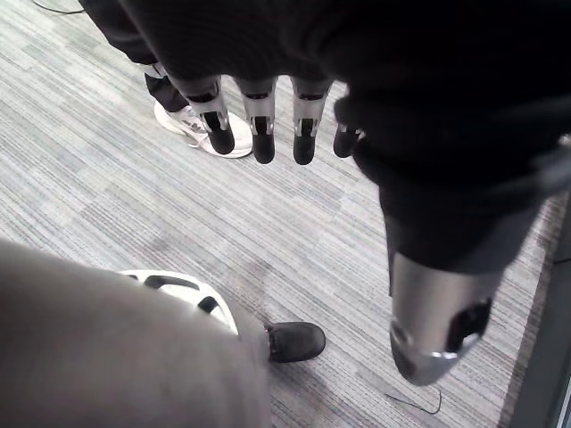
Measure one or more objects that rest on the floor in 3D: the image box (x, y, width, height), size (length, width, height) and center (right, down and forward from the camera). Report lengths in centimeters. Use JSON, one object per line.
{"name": "black shoe", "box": [266, 322, 60, 41], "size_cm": [10.6, 6.8, 4.2], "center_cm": [2.2, 24.3, 50.9]}

